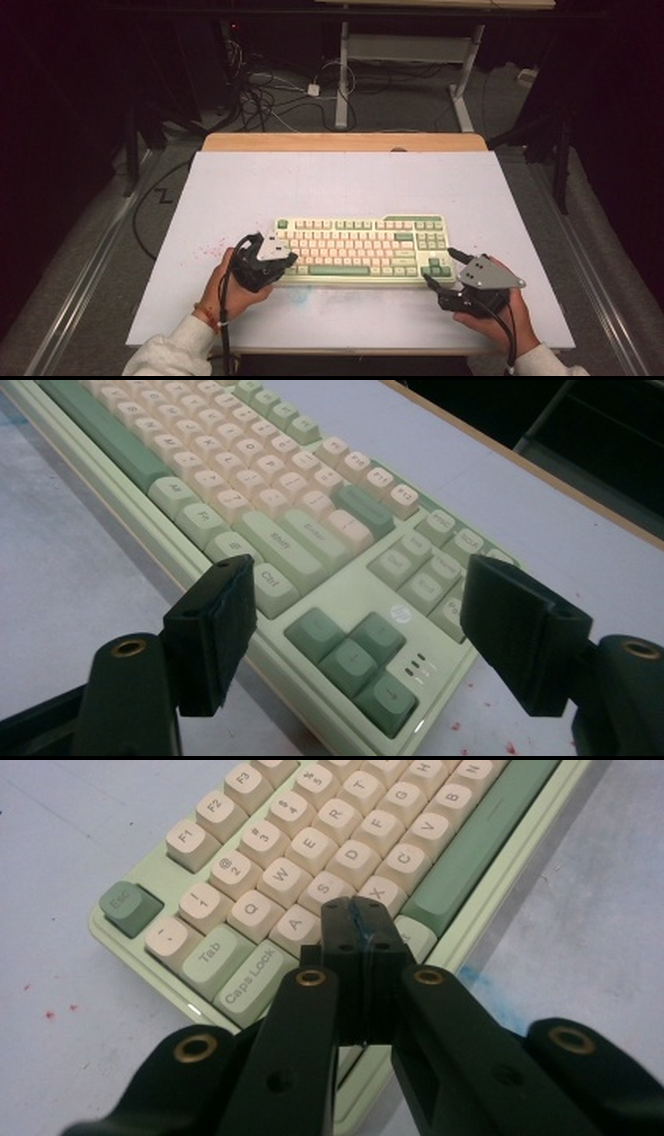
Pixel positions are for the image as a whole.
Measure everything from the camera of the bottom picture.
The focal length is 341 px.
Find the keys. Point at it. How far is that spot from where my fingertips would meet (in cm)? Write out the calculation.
Where the fingertips would meet: at (346, 933), depth ≈ 10.8 cm
Keys: at (313, 837), depth ≈ 14.5 cm
Forward = object depth - fingertip depth = 14.5 - 10.8 = 3.7 cm
Right of the fingertips ≈ -1.3 cm
Down from the fingertips ≈ -4.3 cm
Distance = √(forward² + right² + down²) = √(3.7² + (-1.3)² + (-4.3)²) = 5.8 cm
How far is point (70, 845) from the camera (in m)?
0.210
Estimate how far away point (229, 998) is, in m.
0.122
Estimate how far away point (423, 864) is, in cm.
13.5
